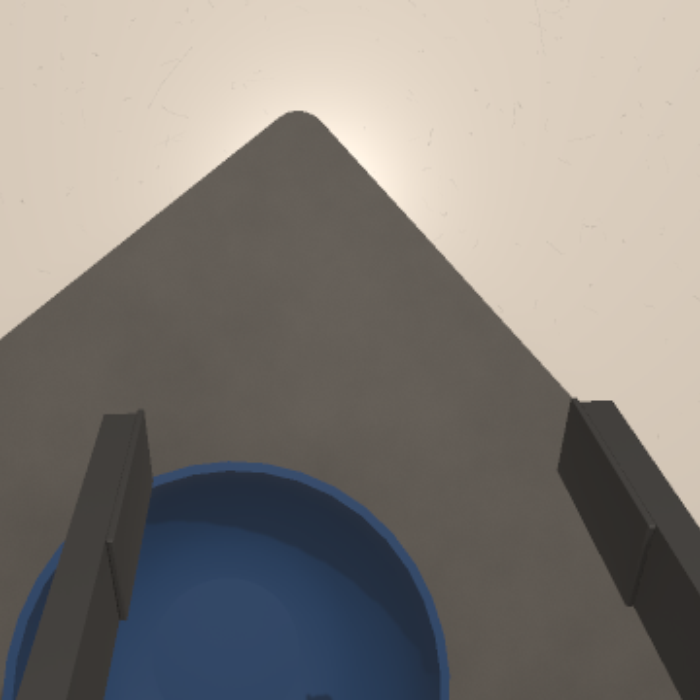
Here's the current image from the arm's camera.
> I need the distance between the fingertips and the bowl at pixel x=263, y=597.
6.6 inches.
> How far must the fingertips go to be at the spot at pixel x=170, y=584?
6.6 inches.
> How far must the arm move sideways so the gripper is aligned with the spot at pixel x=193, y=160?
1.8 inches to the left.
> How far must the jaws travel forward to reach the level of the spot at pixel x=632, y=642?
3.6 inches.
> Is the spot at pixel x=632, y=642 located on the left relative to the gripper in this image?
No.
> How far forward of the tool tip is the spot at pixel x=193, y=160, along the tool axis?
7.9 inches.
